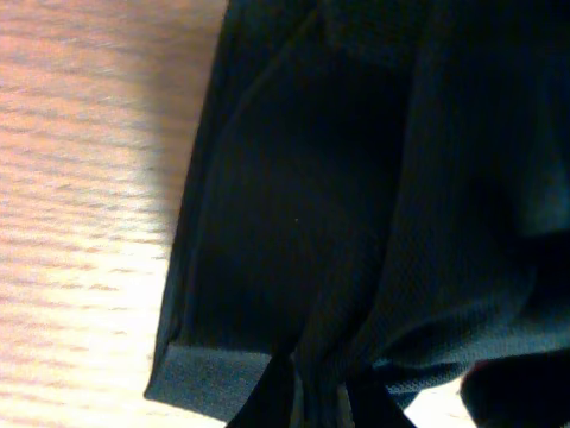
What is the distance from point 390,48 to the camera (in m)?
0.079

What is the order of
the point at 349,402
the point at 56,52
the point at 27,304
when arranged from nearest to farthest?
the point at 349,402 → the point at 56,52 → the point at 27,304

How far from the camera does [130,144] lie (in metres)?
0.092

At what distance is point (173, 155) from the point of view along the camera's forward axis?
9.2 cm

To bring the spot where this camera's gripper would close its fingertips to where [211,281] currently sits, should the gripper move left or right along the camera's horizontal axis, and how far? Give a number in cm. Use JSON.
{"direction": "left", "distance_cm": 2.6}

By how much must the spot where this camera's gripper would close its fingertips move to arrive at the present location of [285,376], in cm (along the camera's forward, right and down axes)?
(-2.5, -0.8, -0.5)

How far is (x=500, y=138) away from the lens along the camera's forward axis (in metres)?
0.081

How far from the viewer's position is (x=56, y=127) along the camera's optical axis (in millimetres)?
91

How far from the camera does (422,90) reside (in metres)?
0.079

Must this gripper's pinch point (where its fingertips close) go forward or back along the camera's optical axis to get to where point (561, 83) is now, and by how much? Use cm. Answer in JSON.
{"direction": "back", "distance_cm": 1.8}

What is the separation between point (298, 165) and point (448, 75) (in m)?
0.037

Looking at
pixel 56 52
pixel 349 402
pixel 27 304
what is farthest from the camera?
pixel 27 304

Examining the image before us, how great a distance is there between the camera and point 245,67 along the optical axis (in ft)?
0.278

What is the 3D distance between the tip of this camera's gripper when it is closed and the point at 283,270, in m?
0.022

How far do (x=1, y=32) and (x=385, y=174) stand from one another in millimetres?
85

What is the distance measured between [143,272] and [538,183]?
99mm

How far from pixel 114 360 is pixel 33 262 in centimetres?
3.5

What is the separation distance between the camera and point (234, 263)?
9.7cm

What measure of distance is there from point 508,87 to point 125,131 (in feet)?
0.280

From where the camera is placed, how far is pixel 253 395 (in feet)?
0.210

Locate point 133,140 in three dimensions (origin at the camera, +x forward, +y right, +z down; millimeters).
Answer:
(91, -34, -17)

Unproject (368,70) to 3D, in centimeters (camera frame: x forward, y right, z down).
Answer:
(8.1, 1.8, -3.1)

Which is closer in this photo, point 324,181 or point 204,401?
point 324,181

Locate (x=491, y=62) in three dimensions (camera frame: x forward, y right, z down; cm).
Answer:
(7.7, 4.3, -3.2)

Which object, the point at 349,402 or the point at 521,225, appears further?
the point at 521,225

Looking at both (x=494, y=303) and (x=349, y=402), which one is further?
(x=494, y=303)

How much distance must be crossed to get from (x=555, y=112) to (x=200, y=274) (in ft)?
0.297
